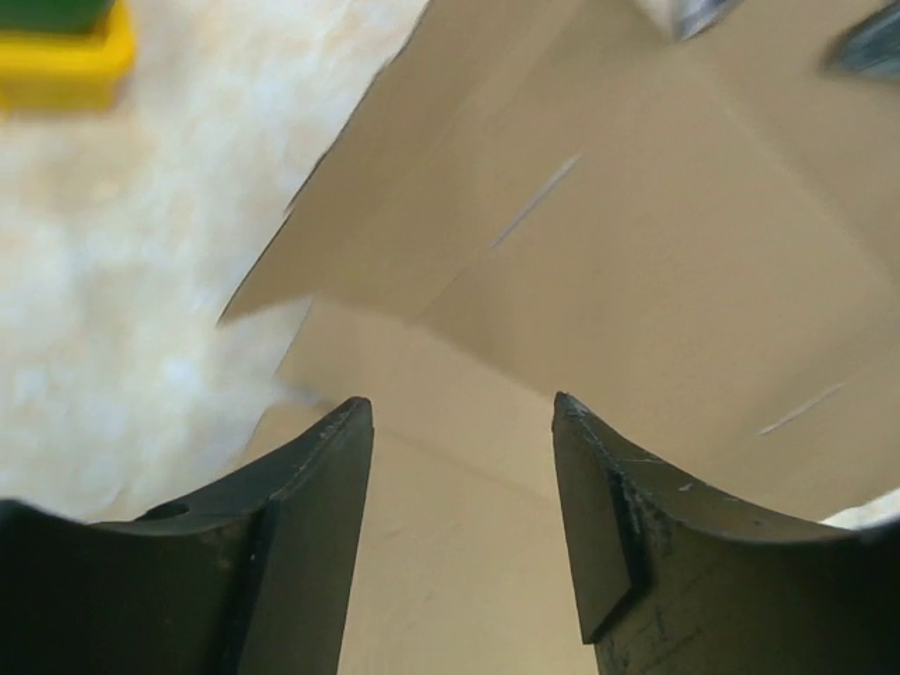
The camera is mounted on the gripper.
* **sideways alignment to the yellow fruit tray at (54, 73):** Left: 19 centimetres
* **lateral correction for the cardboard at (616, 217):** Right
